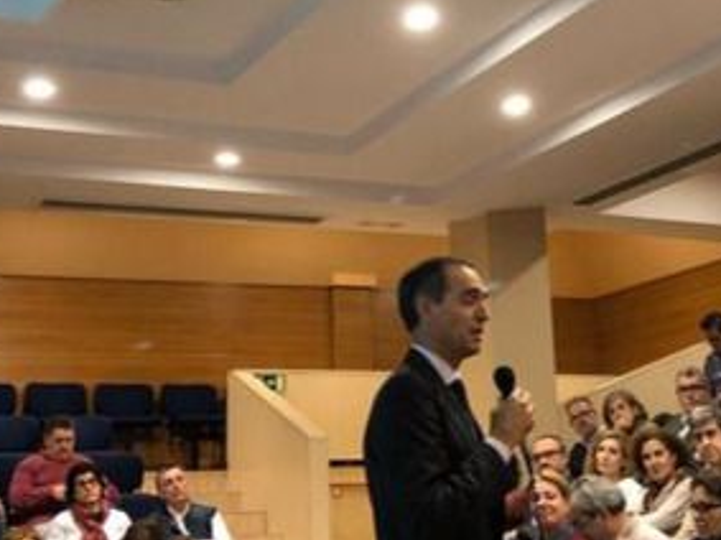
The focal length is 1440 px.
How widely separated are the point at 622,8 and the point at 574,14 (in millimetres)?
197

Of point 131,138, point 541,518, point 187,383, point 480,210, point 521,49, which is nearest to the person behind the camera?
point 541,518

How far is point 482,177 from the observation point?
816 cm

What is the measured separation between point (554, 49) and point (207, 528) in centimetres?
270

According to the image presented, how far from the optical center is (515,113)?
7178 millimetres

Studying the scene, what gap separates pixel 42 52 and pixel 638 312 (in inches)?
262

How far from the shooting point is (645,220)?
943 cm

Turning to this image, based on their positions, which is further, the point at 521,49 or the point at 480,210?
the point at 480,210

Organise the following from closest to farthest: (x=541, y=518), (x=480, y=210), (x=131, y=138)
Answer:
(x=541, y=518) → (x=131, y=138) → (x=480, y=210)

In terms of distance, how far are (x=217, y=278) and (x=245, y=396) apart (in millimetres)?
2530

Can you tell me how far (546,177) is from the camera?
320 inches

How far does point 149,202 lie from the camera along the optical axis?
8368 mm

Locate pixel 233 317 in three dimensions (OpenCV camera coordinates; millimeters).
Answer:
(-967, 363, 11100)

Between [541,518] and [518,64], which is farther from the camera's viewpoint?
[518,64]

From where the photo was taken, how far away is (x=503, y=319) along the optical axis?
8.58 meters

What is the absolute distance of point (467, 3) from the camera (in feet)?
19.4

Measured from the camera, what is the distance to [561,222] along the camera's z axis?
9199mm

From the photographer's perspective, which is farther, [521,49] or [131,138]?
[131,138]

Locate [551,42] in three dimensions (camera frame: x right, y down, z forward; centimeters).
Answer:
(82, -98, 619)

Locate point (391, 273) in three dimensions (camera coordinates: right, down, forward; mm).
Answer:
(254, 33, 11734)

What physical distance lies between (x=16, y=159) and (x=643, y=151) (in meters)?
3.31

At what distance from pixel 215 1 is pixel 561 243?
6674 millimetres

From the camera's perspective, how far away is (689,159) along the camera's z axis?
25.7 feet
